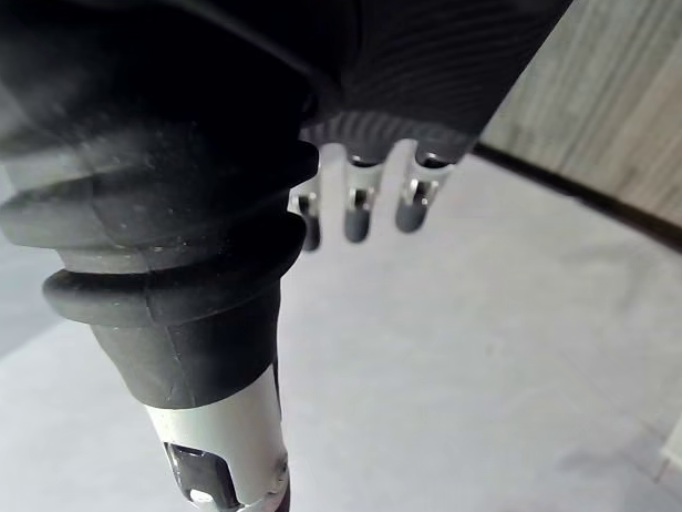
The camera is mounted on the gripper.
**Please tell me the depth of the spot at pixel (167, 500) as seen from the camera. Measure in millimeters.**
451 mm

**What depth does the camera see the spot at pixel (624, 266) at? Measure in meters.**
0.632 m

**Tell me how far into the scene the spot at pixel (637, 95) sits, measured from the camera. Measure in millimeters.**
587 mm

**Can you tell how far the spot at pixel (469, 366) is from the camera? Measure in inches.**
21.2 in

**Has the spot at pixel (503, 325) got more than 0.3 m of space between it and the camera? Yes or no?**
Yes

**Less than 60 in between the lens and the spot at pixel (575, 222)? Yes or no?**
Yes

